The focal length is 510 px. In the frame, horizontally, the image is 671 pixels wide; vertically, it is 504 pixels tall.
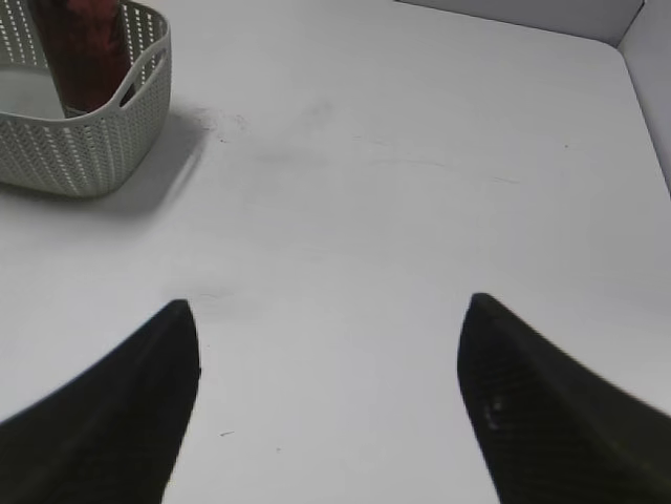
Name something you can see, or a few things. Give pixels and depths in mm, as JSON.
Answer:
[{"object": "basket", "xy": [89, 143], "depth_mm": 335}, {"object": "can", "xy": [78, 47], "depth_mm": 350}]

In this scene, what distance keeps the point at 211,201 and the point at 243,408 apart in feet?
0.552

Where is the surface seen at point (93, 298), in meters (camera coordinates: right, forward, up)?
(-0.162, 0.345, -0.044)

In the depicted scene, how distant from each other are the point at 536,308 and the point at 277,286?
19.0 centimetres

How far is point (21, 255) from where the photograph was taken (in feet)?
1.177

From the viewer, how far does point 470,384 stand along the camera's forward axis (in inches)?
4.57

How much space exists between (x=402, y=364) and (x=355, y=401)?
40 millimetres

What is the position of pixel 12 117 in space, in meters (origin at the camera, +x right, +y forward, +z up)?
(-0.195, 0.311, 0.069)

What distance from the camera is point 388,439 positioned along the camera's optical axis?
310mm

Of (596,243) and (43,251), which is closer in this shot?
(43,251)

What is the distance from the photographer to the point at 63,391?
0.080m

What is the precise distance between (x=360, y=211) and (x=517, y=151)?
17.6cm

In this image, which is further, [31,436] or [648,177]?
[648,177]

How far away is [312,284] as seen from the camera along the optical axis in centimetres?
37.1

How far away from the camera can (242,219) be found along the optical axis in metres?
0.399

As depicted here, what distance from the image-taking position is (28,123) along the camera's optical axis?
315 mm

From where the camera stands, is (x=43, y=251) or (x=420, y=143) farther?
(x=420, y=143)

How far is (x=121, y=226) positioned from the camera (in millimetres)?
383
